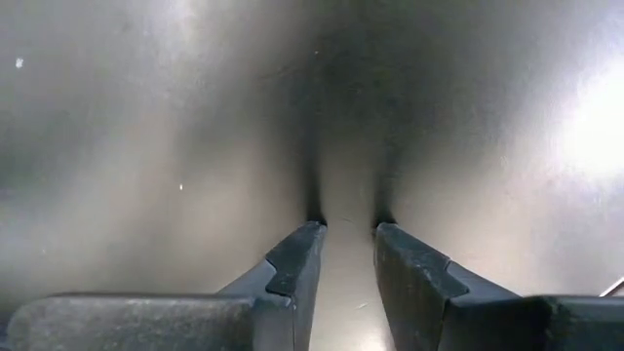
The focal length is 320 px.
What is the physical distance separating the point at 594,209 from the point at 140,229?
0.477ft

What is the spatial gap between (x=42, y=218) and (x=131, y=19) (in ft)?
0.246

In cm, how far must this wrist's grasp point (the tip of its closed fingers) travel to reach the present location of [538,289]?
7.2

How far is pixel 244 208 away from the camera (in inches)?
3.89

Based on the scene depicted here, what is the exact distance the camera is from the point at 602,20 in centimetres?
7.7

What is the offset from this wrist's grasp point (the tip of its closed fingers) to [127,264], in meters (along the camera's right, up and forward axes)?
(-0.077, -0.012, 0.003)

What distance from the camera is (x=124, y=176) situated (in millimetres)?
96

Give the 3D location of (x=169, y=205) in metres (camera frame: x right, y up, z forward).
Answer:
(-0.046, -0.008, 0.100)

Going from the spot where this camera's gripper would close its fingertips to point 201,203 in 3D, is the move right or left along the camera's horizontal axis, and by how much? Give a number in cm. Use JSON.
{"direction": "left", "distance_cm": 4.6}

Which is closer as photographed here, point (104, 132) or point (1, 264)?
point (104, 132)

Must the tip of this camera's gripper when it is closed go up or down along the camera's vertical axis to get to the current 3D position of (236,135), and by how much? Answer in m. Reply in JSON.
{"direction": "up", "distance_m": 0.031}

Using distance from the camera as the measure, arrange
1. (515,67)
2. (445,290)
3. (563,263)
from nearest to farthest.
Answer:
(445,290), (515,67), (563,263)

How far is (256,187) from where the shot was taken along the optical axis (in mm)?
96

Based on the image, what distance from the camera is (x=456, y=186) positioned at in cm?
9.6

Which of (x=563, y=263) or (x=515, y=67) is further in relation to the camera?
(x=563, y=263)

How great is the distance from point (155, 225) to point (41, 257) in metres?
0.049

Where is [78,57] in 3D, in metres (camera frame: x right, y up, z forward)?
(-0.061, 0.031, 0.080)

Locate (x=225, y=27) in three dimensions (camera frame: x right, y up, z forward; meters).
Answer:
(-0.023, 0.038, 0.080)

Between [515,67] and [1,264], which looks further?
[1,264]

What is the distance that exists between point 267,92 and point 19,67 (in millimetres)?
66

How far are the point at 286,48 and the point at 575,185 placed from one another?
3.71 inches

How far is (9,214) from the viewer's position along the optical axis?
10.5 cm

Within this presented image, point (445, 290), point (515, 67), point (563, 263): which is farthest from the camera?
point (563, 263)

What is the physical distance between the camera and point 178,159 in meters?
0.092

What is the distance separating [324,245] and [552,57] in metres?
0.082

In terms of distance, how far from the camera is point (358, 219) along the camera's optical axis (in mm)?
100

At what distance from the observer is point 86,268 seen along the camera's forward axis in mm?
114
